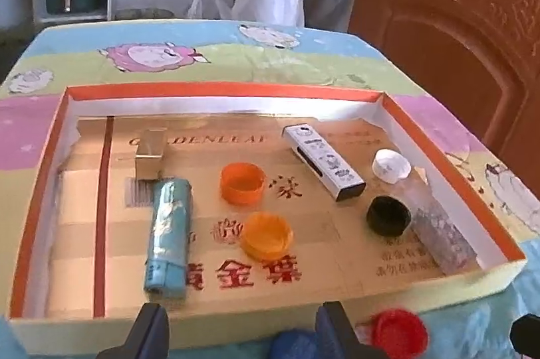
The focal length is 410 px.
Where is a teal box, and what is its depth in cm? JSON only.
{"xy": [169, 235], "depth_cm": 22.4}
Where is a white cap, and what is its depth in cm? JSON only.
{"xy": [390, 164], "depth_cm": 30.6}
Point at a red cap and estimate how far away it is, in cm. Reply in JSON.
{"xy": [400, 335], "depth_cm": 19.8}
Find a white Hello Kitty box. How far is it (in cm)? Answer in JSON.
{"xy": [324, 161], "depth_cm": 29.2}
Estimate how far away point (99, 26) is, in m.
0.557
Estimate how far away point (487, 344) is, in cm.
20.6
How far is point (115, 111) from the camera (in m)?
0.333
